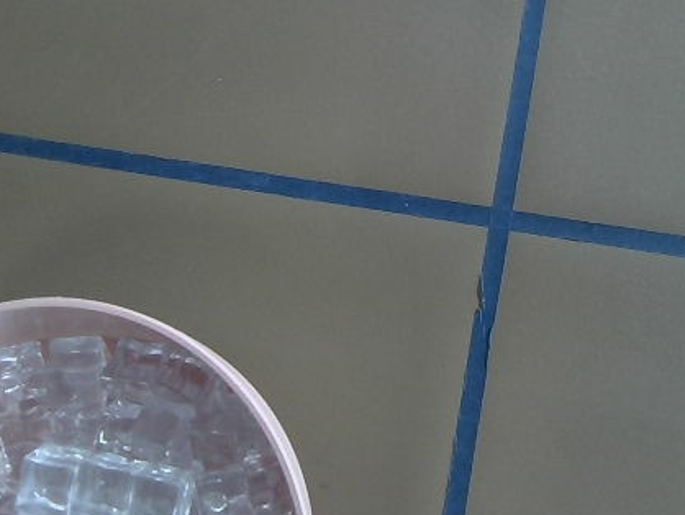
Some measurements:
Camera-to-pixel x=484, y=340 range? 36.1 cm
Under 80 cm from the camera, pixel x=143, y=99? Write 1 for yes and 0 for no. 1
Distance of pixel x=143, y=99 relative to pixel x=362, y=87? 11.5 cm
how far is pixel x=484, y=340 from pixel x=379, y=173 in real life 9.7 cm
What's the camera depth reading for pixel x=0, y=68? 41.4 cm
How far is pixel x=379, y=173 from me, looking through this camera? 37.5 cm
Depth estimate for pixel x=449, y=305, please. 36.5 cm
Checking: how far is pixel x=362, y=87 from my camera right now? 37.9 cm
